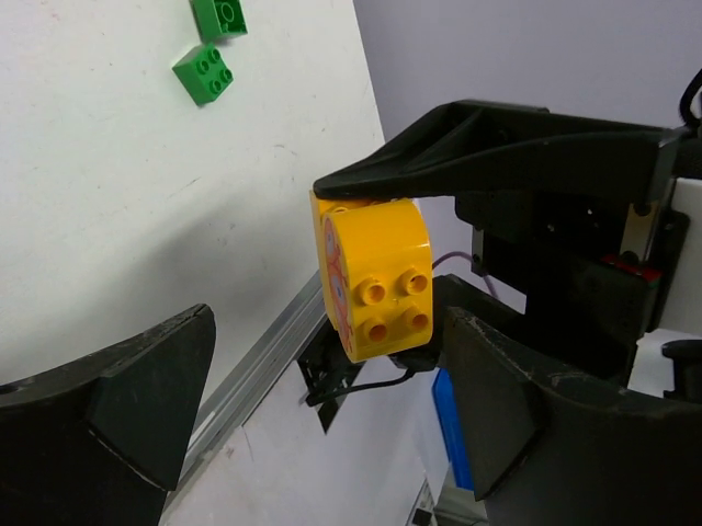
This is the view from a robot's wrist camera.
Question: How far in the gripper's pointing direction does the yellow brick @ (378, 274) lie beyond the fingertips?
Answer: 1.3 cm

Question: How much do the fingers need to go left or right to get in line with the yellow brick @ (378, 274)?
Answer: 1.8 cm to the right

